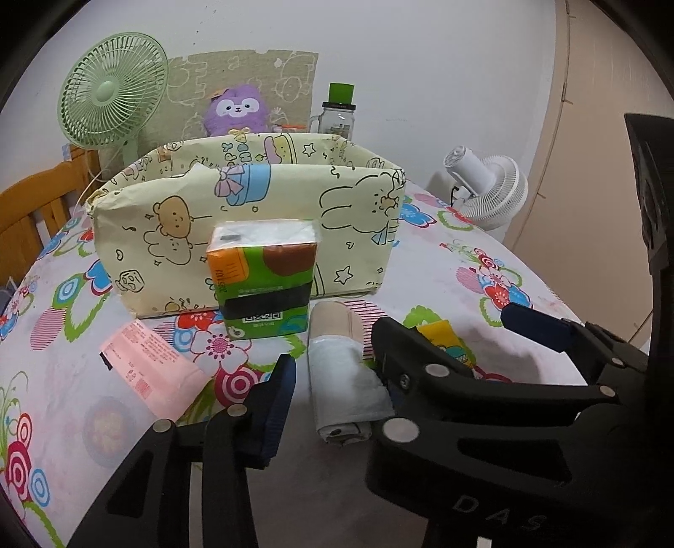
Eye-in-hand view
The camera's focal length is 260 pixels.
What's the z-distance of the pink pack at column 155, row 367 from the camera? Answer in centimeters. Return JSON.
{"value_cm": 11.6}

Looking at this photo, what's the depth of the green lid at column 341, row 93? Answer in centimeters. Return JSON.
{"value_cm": 41.6}

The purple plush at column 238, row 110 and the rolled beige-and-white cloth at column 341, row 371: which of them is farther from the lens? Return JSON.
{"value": "purple plush"}

